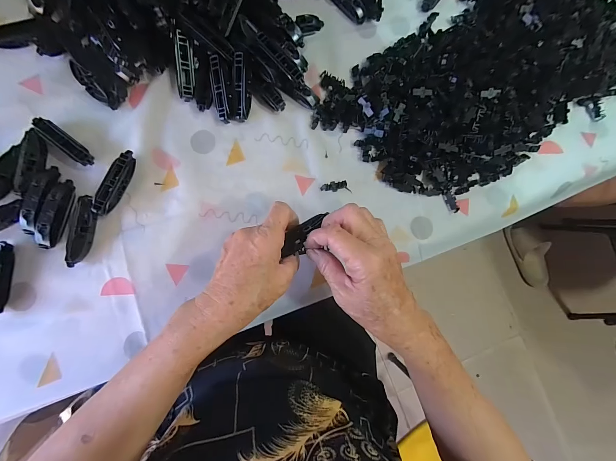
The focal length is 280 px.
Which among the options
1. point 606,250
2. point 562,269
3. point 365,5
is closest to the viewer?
point 365,5

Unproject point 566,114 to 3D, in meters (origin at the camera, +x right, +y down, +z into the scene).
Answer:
(0.381, -0.172, 0.412)

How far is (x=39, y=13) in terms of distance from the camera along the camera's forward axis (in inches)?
13.48

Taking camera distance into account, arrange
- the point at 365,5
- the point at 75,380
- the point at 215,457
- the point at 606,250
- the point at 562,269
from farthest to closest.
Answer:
1. the point at 562,269
2. the point at 606,250
3. the point at 365,5
4. the point at 75,380
5. the point at 215,457

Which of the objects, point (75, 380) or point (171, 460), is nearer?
point (171, 460)

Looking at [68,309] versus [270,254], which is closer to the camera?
[270,254]

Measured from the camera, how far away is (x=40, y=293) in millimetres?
319

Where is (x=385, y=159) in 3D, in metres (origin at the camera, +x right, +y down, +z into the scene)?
(0.105, -0.096, 0.376)

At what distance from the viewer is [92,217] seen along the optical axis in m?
0.325

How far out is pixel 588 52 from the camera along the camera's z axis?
0.381 m

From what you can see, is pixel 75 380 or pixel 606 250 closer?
pixel 75 380

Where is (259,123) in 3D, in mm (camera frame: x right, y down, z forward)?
(-64, -142, 371)

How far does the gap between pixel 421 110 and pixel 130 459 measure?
0.481 meters

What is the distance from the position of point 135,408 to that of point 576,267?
1264mm

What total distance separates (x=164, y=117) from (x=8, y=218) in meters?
0.206

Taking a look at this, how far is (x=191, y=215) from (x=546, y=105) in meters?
0.518

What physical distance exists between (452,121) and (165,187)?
38.2 centimetres

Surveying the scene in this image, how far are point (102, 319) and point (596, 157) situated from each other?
700mm

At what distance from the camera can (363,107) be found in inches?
14.66

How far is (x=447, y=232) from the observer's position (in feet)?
1.253

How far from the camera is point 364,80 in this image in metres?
0.392

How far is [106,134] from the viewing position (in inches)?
13.68

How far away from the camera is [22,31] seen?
0.345m
